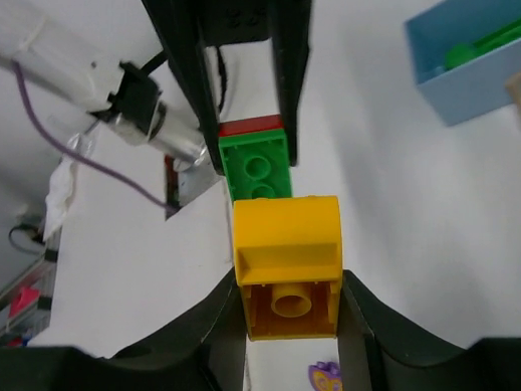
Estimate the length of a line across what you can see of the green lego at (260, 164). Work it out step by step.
Actual span: about 3.0 cm
Edge pixels: (224, 169), (288, 162)
Span in pixels = sqrt((288 - 224)^2 + (169 - 162)^2) = 64 px
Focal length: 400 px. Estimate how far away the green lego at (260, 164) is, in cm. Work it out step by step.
Distance = focal length * actual span / span in pixels = 400 * 3.0 / 64 = 18.8 cm
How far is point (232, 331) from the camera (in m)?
0.104
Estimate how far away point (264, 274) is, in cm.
12.7
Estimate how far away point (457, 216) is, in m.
0.333
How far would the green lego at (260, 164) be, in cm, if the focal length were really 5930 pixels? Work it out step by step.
Distance = focal length * actual span / span in pixels = 5930 * 3.0 / 64 = 278.0 cm
